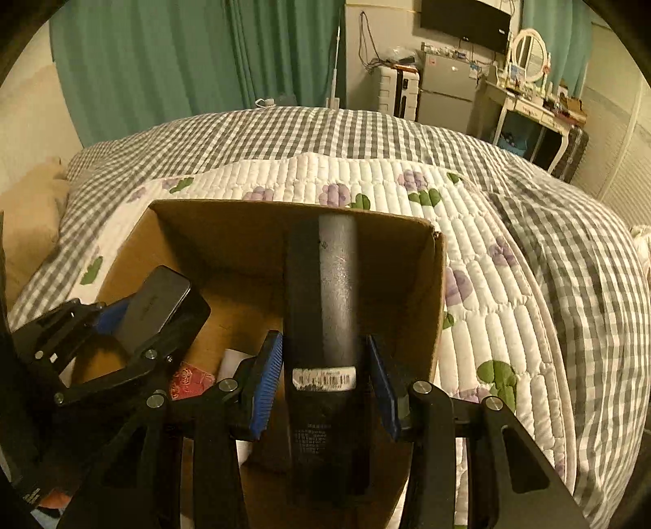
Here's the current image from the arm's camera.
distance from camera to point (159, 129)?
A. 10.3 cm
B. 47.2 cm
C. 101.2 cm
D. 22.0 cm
B
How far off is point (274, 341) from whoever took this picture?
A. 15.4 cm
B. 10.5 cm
B
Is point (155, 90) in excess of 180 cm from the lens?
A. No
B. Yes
A
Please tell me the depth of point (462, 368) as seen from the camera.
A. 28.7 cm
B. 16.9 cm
B
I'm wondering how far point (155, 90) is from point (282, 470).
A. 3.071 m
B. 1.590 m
B
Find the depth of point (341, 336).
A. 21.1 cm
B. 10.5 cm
B
